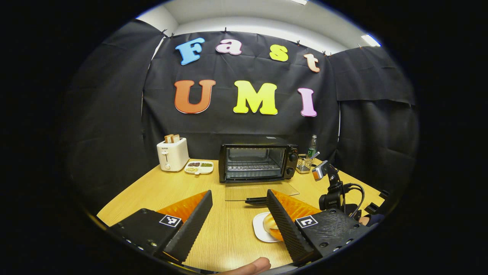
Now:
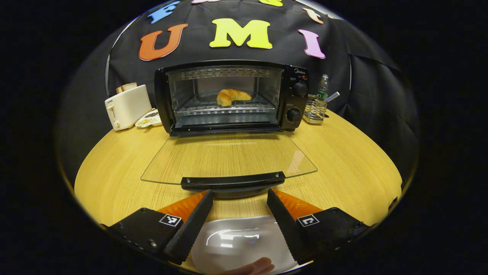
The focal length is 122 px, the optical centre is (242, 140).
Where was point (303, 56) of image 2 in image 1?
[299, 118]
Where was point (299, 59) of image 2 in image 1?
[296, 120]
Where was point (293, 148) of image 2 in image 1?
[291, 188]
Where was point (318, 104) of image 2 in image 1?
[307, 159]
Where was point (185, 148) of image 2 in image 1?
[231, 189]
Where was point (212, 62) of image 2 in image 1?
[251, 146]
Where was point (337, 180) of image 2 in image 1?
[314, 201]
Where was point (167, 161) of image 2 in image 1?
[224, 196]
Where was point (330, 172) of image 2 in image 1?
[310, 198]
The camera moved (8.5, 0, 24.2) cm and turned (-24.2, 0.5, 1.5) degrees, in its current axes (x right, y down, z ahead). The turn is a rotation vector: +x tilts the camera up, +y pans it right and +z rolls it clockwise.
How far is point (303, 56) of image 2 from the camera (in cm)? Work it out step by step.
In image 1: (299, 118)
Lens distortion: too large to triangulate
Estimated depth: about 47.5 cm
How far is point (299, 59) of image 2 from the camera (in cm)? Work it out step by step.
In image 1: (296, 120)
Lens distortion: too large to triangulate
Estimated depth: about 48.9 cm
